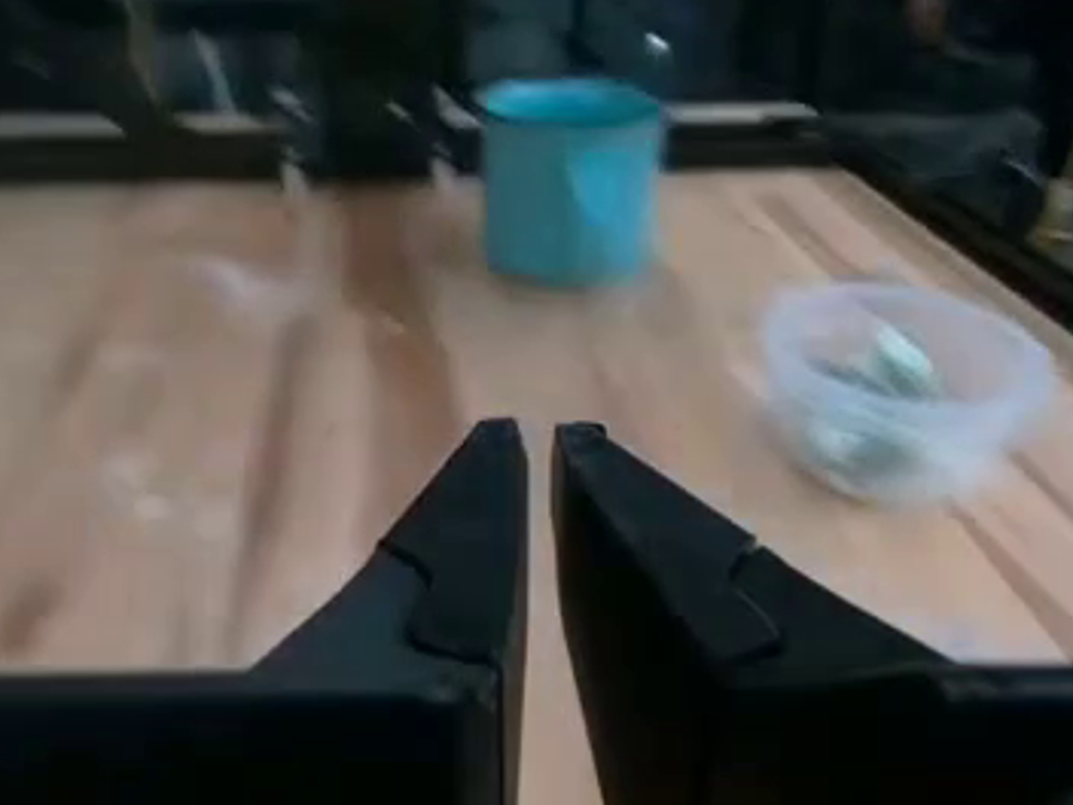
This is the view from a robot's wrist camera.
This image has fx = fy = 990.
**Question:** Find the teal mug. Give the pixel, then the depth in inches.
**Answer:** (568, 178), 20.4 inches

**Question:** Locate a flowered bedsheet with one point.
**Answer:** I don't see the flowered bedsheet anywhere in the frame.

